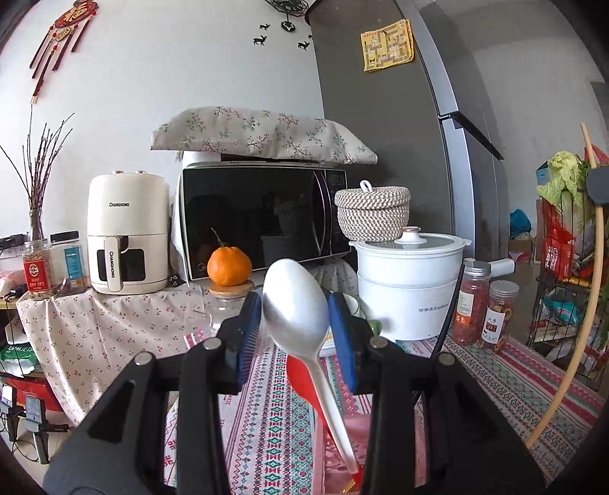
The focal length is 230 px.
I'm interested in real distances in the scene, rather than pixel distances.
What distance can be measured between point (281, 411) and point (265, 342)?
18.8cm

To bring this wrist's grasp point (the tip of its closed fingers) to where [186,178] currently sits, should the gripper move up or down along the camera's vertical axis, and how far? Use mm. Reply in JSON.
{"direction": "up", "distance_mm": 162}

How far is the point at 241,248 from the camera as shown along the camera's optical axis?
0.519 meters

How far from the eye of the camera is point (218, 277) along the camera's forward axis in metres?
0.381

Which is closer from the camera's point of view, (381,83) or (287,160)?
(287,160)

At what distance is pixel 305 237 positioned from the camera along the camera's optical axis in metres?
0.604

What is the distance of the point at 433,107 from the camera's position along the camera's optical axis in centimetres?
51.4

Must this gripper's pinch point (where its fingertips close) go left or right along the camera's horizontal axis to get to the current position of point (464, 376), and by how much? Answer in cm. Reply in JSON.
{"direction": "right", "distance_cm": 5.6}

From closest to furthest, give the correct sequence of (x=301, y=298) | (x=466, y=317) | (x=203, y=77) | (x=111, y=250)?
(x=301, y=298)
(x=466, y=317)
(x=111, y=250)
(x=203, y=77)

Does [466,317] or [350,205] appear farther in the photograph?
[350,205]

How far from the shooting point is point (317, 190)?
1.979 ft

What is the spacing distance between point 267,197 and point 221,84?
613 millimetres

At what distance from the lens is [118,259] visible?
380mm

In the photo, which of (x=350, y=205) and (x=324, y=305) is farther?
(x=350, y=205)

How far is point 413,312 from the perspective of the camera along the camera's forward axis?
34.4 cm

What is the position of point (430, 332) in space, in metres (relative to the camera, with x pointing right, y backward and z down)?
(0.244, -0.343, 0.165)

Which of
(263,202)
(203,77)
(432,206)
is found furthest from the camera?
(203,77)

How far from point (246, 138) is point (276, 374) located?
475mm

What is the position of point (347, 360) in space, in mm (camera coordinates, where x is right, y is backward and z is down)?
(19, -73, 42)

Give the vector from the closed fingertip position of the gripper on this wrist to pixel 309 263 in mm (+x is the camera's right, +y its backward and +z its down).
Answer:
(42, -512, 30)

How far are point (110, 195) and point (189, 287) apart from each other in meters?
0.290

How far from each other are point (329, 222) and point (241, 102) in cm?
61.2

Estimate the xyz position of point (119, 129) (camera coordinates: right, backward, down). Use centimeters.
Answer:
(-62.4, -59.5, -39.4)

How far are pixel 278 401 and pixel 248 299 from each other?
24.0 centimetres

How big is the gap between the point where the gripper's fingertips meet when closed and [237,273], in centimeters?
27.6

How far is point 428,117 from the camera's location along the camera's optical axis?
0.537m

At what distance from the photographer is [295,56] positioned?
90.0cm
